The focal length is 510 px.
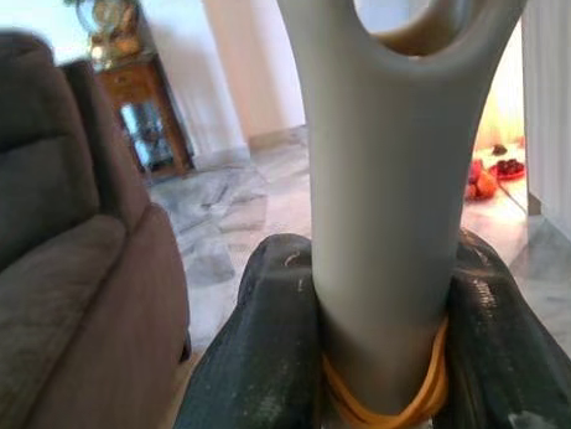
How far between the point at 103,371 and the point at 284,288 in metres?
0.91

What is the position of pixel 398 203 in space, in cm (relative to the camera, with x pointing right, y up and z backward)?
(1.4, 0.1, -5.9)

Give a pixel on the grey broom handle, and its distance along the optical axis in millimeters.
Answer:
[385, 189], 59 millimeters

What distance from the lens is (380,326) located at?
0.220ft

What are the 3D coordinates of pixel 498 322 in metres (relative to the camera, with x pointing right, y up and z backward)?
(0.028, -0.014, -0.063)

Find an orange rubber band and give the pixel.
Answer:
(389, 424)

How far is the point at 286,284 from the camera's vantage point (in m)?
0.07

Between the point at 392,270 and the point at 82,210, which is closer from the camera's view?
the point at 392,270

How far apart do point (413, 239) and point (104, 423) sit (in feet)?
3.08

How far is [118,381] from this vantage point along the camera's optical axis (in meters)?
0.90

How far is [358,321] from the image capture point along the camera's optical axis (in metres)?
0.07

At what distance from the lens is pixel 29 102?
95.0 cm

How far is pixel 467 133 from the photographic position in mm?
60

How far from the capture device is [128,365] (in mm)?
929

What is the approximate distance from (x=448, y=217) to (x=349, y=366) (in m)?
0.03

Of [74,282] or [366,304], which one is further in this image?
[74,282]

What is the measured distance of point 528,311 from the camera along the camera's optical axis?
0.07 metres

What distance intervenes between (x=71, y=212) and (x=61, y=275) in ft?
0.50
